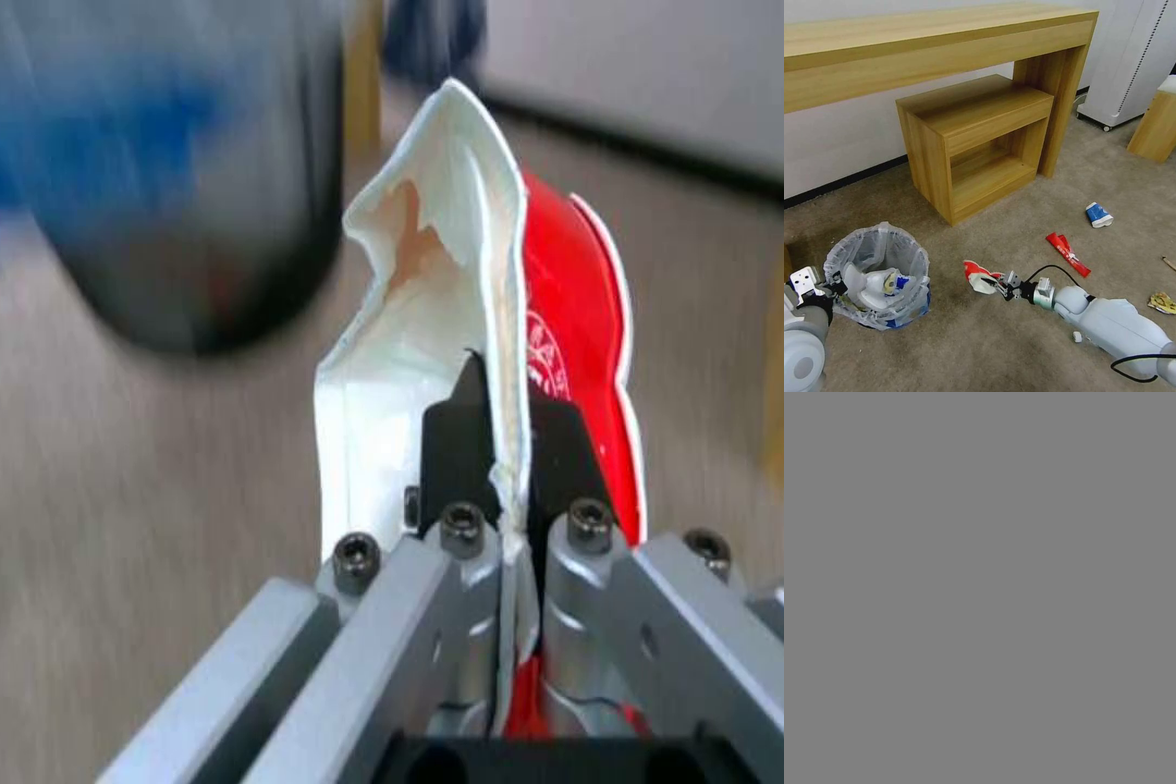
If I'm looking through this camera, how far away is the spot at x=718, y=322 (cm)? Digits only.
55.1
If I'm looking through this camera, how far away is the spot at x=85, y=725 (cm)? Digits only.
28.2
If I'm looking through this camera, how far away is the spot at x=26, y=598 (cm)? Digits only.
33.1
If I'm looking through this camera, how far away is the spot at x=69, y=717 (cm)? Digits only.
28.5
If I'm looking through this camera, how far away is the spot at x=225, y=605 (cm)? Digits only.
32.8
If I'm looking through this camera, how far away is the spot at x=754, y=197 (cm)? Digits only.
81.4
